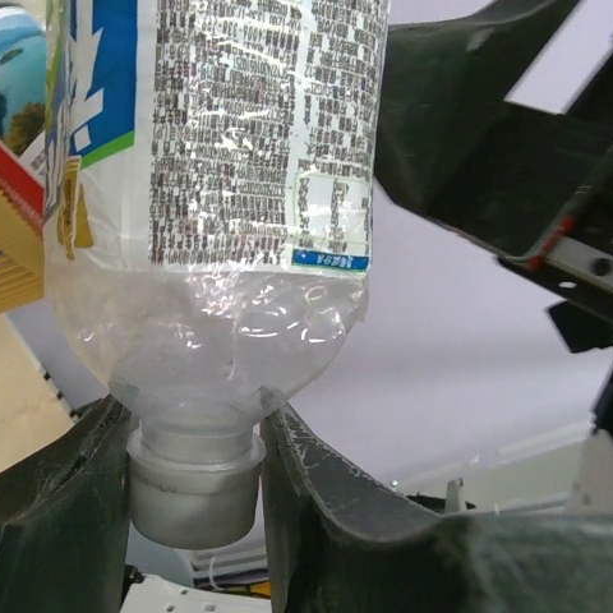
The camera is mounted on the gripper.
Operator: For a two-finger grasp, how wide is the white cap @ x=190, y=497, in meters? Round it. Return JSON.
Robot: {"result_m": 0.03}
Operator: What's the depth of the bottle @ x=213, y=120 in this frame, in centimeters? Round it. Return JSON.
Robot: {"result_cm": 9}
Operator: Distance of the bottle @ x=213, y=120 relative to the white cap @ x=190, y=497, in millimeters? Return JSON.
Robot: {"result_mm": 70}
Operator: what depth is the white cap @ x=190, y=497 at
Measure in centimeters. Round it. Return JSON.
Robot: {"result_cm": 11}
